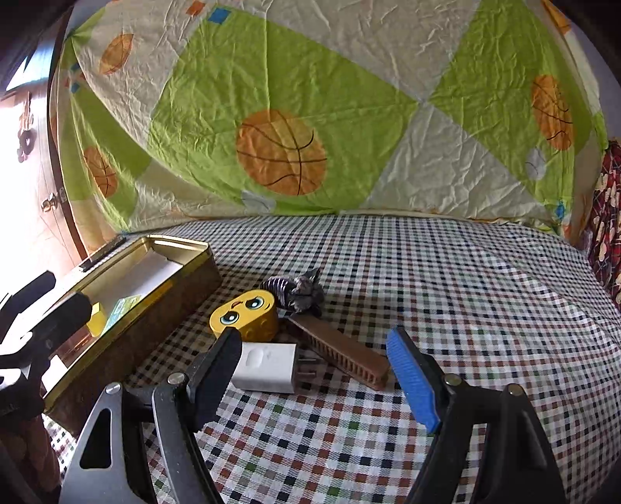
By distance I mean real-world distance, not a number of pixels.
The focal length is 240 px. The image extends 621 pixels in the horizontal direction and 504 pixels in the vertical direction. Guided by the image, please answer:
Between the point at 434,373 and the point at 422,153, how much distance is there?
358 millimetres

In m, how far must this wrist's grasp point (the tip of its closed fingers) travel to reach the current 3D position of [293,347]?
0.051

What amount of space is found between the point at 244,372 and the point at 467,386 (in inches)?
5.53

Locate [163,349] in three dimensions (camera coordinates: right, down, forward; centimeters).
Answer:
(-15.1, 8.3, 19.5)

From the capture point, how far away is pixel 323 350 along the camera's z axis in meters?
0.177

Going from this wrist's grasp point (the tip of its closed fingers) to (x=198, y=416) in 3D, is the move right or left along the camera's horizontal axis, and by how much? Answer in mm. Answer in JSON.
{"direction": "left", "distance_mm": 39}

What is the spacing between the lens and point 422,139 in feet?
1.018

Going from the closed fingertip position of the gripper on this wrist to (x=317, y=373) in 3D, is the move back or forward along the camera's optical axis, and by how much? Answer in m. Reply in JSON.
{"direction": "forward", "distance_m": 0.043}

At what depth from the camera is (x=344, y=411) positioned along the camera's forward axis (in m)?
0.142

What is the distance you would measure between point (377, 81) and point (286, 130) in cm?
16.8

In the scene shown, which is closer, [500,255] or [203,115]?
[500,255]

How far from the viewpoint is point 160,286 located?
0.201 meters

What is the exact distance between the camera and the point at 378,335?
19.8 centimetres

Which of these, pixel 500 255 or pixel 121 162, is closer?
pixel 500 255

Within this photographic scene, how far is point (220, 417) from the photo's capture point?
0.459 feet

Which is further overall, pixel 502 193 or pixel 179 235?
pixel 179 235

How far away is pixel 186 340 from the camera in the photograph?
0.675 ft

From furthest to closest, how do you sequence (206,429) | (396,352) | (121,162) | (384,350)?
(121,162) > (384,350) > (206,429) > (396,352)

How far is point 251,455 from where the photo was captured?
11.6cm

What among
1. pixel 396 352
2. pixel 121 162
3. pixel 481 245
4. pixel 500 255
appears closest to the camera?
pixel 396 352

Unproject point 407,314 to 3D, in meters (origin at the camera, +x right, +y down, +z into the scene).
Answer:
(0.091, 0.046, 0.214)

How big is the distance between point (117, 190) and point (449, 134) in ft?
2.418

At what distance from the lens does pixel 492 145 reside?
280 mm

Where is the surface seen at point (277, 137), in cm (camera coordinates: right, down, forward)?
(-5.8, -21.0, 34.5)

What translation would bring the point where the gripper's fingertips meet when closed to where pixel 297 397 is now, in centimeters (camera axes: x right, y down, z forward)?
(-1.2, 5.9, 2.6)

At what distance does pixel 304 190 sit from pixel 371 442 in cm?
36.8

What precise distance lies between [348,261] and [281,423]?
0.213m
